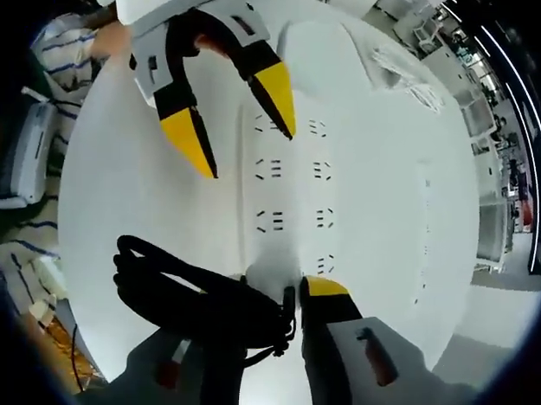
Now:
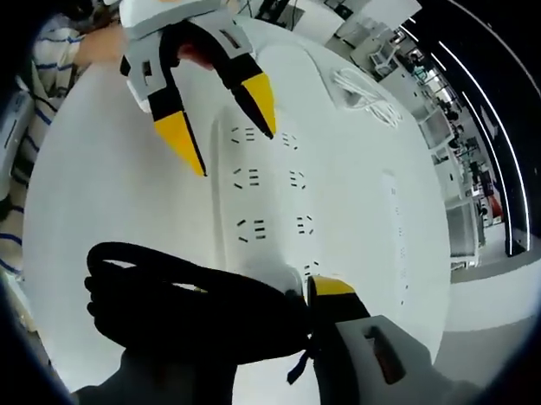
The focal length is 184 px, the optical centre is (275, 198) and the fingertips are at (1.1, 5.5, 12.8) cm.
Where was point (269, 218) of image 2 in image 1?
[288, 211]
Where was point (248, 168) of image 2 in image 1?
[271, 158]
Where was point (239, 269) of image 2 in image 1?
[255, 259]
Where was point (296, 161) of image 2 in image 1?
[323, 150]
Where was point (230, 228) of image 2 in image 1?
[250, 218]
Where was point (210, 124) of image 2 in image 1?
[236, 109]
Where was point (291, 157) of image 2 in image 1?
[317, 146]
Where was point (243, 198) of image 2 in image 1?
[264, 189]
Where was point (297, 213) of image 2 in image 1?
[318, 206]
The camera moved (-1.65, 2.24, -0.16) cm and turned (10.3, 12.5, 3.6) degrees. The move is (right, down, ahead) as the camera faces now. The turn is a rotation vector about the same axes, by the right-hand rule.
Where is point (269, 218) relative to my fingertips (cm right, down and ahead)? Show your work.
In image 1: (288, 211)
Lens distortion: small
With the camera's turn undone = (288, 211) rotated by (-10.3, -12.5, -3.6) degrees = (249, 246)
Disparity in y = 246 - 218 = 28 px
Pixels from centre = 246 - 198 = 48 px
Depth = (focal length × move down - pixels from centre × move ahead) / disparity = (184 × 2.24 - 48 × (-0.16)) / 28 = (412.16 - (-7.68)) / 28 = 419.84 / 28 = 15.0 cm
Right of the camera = (x - centre x) × depth / focal length = (269 - 275) × 15.0 / 184 = -0.5 cm
Down from the camera = (y - centre y) × depth / focal length = (218 - 198) × 15.0 / 184 = 1.6 cm
Offset = (right, down, depth) - fingertips = (-0.5, 1.6, 15.0) - (1.1, 5.5, 12.8) = (-1.6, -3.9, 2.2) cm
Between the fingers? no
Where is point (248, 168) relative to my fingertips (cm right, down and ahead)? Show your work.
In image 1: (271, 158)
Lens distortion: small
With the camera's turn undone = (271, 158) rotated by (-10.3, -12.5, -3.6) degrees = (229, 193)
Disparity in y = 193 - 168 = 25 px
Pixels from centre = 193 - 198 = -5 px
Depth = (focal length × move down - pixels from centre × move ahead) / disparity = (184 × 2.24 - (-5) × (-0.16)) / 25 = (412.16 - 0.8) / 25 = 411.36 / 25 = 16.5 cm
Right of the camera = (x - centre x) × depth / focal length = (248 - 275) × 16.5 / 184 = -2.4 cm
Down from the camera = (y - centre y) × depth / focal length = (168 - 198) × 16.5 / 184 = -2.7 cm
Offset = (right, down, depth) - fingertips = (-2.4, -2.7, 16.5) - (1.1, 5.5, 12.8) = (-3.5, -8.2, 3.7) cm
Between the fingers? no
